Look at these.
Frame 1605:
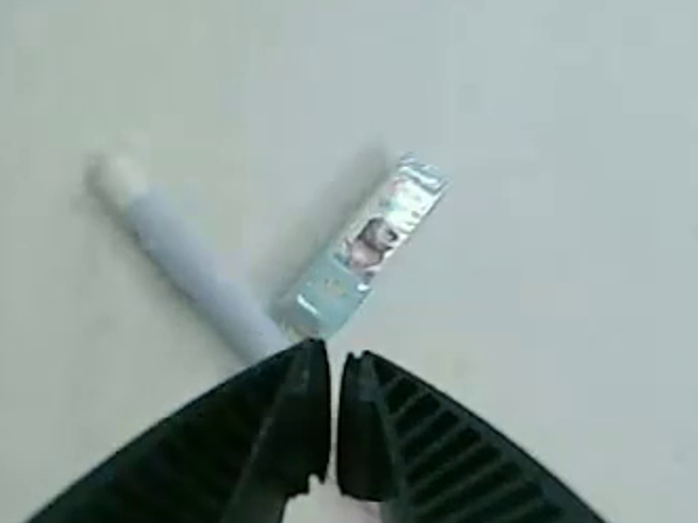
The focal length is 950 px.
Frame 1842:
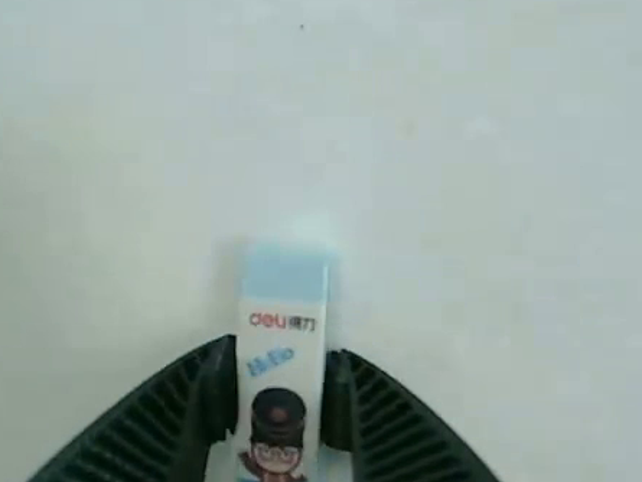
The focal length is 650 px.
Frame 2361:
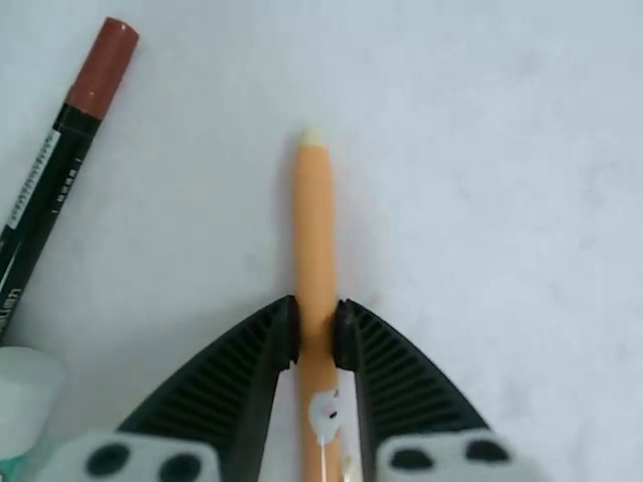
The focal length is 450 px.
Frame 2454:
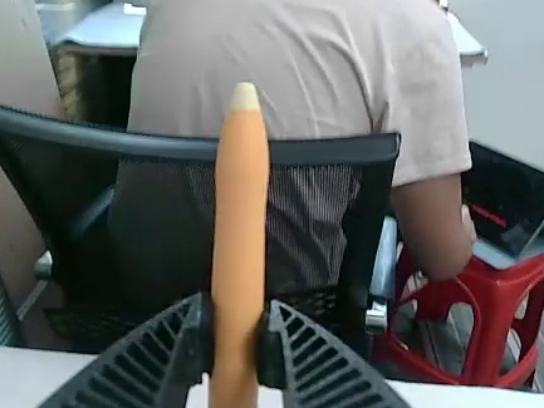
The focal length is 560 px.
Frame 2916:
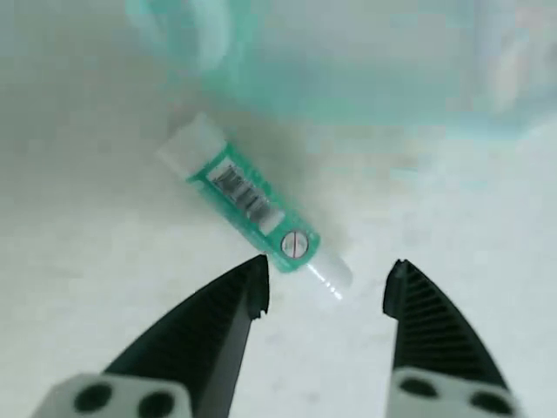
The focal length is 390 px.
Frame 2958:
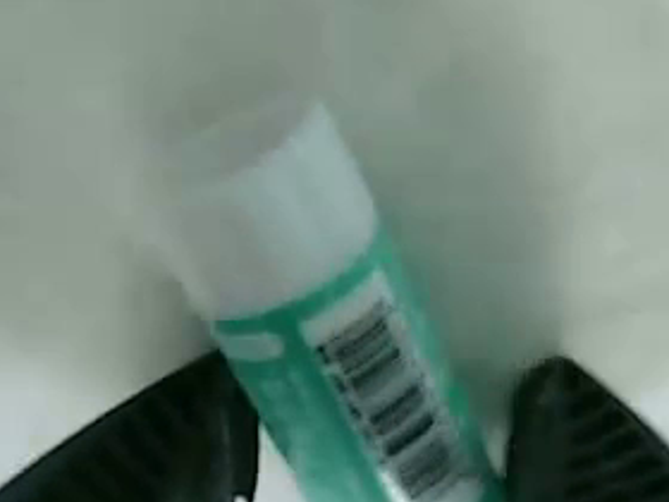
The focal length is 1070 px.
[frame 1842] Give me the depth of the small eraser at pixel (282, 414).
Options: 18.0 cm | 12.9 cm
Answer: 12.9 cm
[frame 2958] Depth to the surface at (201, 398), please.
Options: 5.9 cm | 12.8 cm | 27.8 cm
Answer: 12.8 cm
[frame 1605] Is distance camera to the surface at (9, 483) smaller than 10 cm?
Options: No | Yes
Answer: No
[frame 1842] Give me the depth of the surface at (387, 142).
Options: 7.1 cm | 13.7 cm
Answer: 13.7 cm
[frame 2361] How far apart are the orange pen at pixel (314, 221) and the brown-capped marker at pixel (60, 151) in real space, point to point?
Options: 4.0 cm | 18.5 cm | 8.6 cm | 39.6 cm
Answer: 8.6 cm
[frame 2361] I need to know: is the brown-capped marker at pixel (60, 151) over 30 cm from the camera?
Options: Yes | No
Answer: No
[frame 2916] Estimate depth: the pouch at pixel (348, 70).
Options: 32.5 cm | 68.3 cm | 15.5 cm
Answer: 15.5 cm
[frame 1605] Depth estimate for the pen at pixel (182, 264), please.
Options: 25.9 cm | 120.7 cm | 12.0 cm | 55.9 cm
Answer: 25.9 cm
